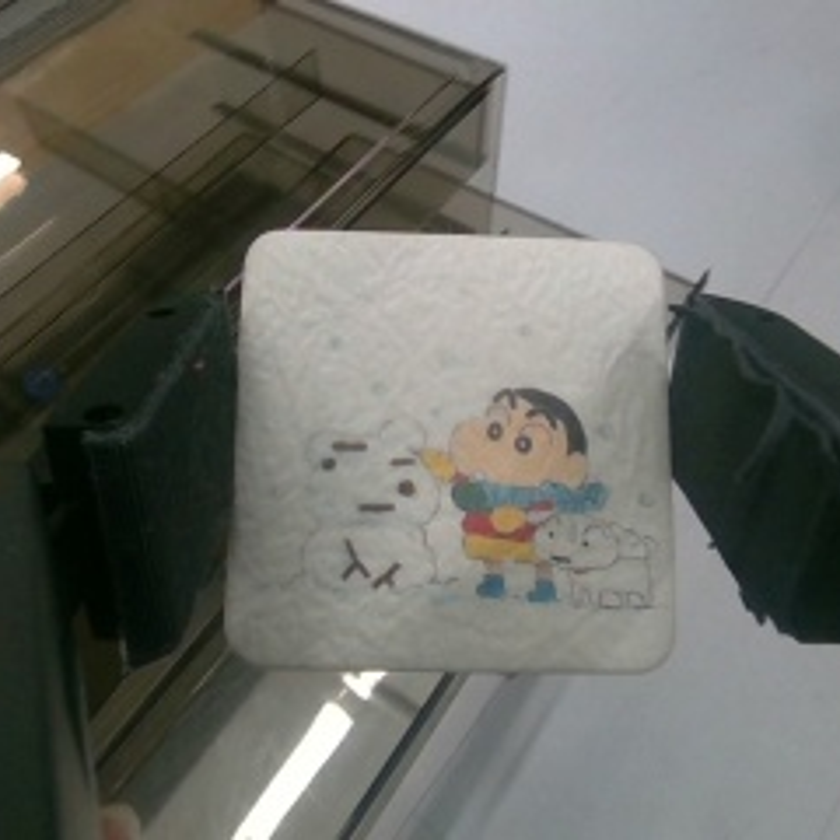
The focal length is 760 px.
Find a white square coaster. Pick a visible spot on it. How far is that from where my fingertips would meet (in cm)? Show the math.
Where the fingertips would meet: pixel (436, 387), depth: about 10.8 cm
White square coaster: pixel (449, 523), depth: about 8.9 cm
Ahead = object depth - fingertip depth = 8.9 - 10.8 = -1.9 cm
Right of the fingertips: about 0.1 cm
Down from the fingertips: about 1.7 cm
Straight-line distance = sqrt(ahead^2 + right^2 + down^2) = sqrt((-1.9)^2 + 0.1^2 + 1.7^2) = 2.6 cm
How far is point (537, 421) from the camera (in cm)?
9.2
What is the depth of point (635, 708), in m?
0.224
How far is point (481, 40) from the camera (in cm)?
39.5
